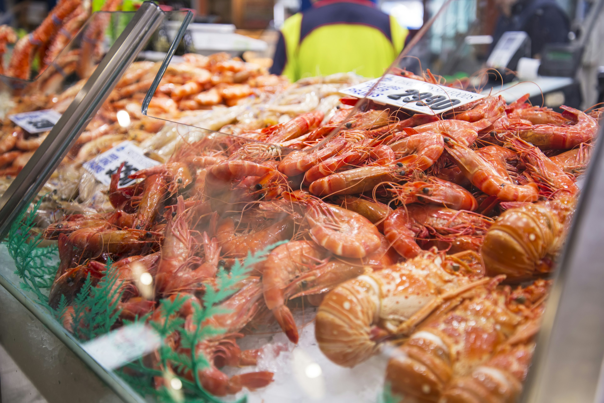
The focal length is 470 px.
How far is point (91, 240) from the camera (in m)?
0.565
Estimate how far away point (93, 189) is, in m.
0.697
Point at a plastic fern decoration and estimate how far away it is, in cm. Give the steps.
Pixel: (31, 255)
Edges: (22, 212), (43, 304)
Size in the image = √((43 − 22)² + (304 − 212)²) = 94 px
True size ≈ 11.7 cm
Distance = focal length × true size / size in the image = 470 × 11.7 / 94 = 58.5 cm
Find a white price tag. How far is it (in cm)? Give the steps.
Pixel: (413, 95)
Edges: (340, 90), (483, 97)
Size in the image = √((483 − 340)² + (97 − 90)²) = 143 px
True size ≈ 18.1 cm
Distance = focal length × true size / size in the image = 470 × 18.1 / 143 = 59.5 cm
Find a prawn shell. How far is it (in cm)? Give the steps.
Pixel: (352, 180)
Edges: (308, 190), (394, 173)
Size in the image = √((394 − 308)² + (190 − 173)²) = 88 px
True size ≈ 9.8 cm
Distance = focal length × true size / size in the image = 470 × 9.8 / 88 = 52.3 cm
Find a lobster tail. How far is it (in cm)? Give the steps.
Pixel: (348, 321)
Edges: (337, 364), (360, 275)
Size in the image = √((360 − 337)² + (364 − 275)²) = 92 px
True size ≈ 7.7 cm
Distance = focal length × true size / size in the image = 470 × 7.7 / 92 = 39.3 cm
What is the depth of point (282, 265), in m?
0.453
